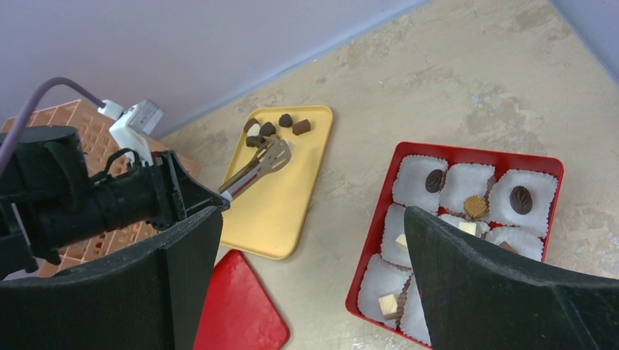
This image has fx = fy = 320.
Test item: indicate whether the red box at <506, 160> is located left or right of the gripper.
Right.
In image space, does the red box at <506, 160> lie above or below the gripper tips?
Above.
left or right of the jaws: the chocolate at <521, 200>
Right.
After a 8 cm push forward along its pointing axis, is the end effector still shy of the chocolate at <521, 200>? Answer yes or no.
Yes.
